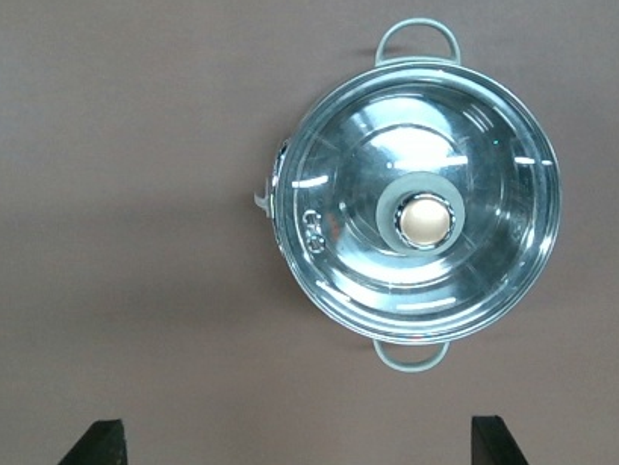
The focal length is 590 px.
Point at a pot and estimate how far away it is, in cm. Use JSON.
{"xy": [410, 200], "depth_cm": 44.7}
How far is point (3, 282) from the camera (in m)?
0.65
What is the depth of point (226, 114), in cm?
61.3
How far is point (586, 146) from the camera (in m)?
0.61
